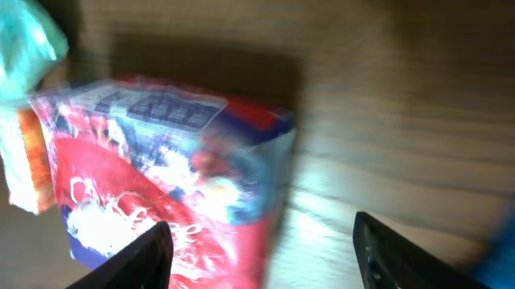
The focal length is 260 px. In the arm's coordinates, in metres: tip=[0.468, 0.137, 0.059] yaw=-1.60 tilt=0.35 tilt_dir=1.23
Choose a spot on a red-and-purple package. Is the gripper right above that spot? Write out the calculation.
Red-and-purple package: pixel (169, 152)
Where the gripper would land: (272, 206)
Gap right in the image ≈ -0.042 m
Gap up in the image ≈ 0.025 m
Image right, in the arm's axes = (cos(yaw), sin(yaw)) = (cos(-1.60), sin(-1.60)) = (-0.029, -1.000)
Image up, in the arm's axes = (-sin(yaw), cos(yaw)) = (1.000, -0.029)
Move = gap right × image right + gap up × image up = -0.042 × (-0.029, -1.000) + 0.025 × (1.000, -0.029) = (0.026, 0.041) m
Target = tip + move = (0.468, 0.137) + (0.026, 0.041) = (0.494, 0.178) m
Length of the move = √(0.026² + 0.041²) = 0.049 m
Lined up (within 0.02 m)? 0.049 ≥ 0.02, so no
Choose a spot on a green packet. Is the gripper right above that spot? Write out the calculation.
Green packet: pixel (33, 38)
Where the gripper would land: (272, 206)
Gap right in the image ≈ -0.149 m
Gap up in the image ≈ 0.073 m
Image right, in the arm's axes = (cos(yaw), sin(yaw)) = (cos(-1.60), sin(-1.60)) = (-0.029, -1.000)
Image up, in the arm's axes = (-sin(yaw), cos(yaw)) = (1.000, -0.029)
Move = gap right × image right + gap up × image up = -0.149 × (-0.029, -1.000) + 0.073 × (1.000, -0.029) = (0.077, 0.147) m
Target = tip + move = (0.468, 0.137) + (0.077, 0.147) = (0.545, 0.284) m
Length of the move = √(0.077² + 0.147²) = 0.166 m
Lined up (within 0.02 m)? 0.166 ≥ 0.02, so no
